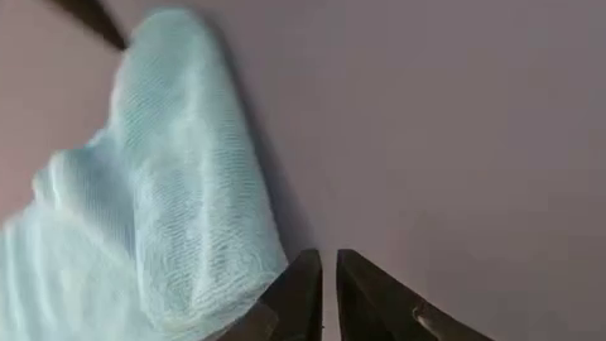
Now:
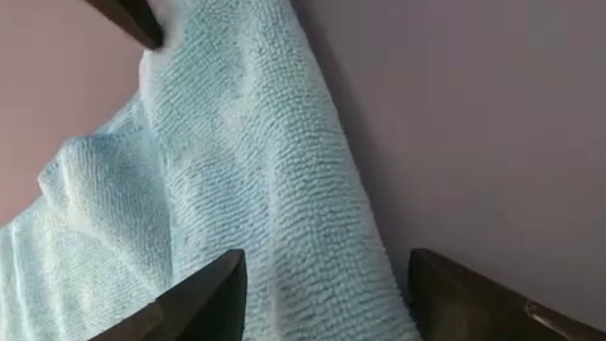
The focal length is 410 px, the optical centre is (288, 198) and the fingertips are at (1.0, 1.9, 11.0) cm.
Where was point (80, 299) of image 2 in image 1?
[62, 284]
